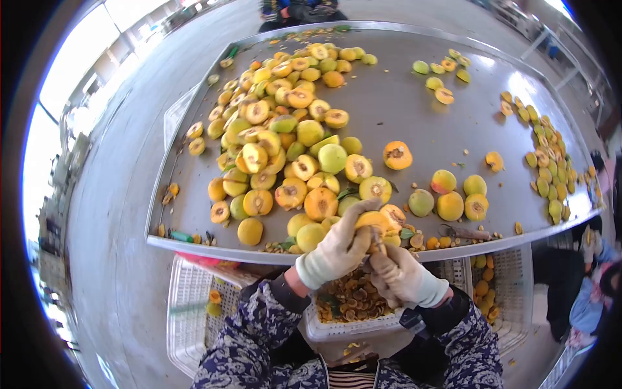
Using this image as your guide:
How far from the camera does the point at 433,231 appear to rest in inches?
15.46

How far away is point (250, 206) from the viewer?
422 mm

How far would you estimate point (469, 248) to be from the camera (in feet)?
1.115

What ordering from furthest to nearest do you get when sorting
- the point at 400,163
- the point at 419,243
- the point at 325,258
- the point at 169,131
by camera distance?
the point at 169,131 → the point at 400,163 → the point at 419,243 → the point at 325,258

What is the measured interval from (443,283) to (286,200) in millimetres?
337

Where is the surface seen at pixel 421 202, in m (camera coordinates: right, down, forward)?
(0.202, 0.013, 0.390)

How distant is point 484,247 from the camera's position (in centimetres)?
35.4

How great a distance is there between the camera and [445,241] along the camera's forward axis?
38.4 centimetres

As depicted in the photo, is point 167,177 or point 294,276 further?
point 167,177

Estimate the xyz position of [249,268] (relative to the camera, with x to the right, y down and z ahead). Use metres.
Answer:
(-0.346, 0.322, 0.803)

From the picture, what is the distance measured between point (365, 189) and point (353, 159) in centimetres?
7.4

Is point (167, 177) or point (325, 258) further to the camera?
point (167, 177)

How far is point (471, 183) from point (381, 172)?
0.791 ft

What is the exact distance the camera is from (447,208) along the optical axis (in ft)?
1.227

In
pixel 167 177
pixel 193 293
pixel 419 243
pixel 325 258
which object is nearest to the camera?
pixel 325 258

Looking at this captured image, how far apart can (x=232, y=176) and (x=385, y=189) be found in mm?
353

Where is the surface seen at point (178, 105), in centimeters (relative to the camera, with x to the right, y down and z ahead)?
(-101.2, -62.2, 96.6)

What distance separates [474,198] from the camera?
0.377m

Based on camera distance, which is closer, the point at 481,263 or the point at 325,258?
the point at 325,258

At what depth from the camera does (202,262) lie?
1.662 feet

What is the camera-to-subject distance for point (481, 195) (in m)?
0.373

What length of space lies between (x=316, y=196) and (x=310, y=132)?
0.456ft

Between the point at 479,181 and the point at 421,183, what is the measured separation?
0.539ft
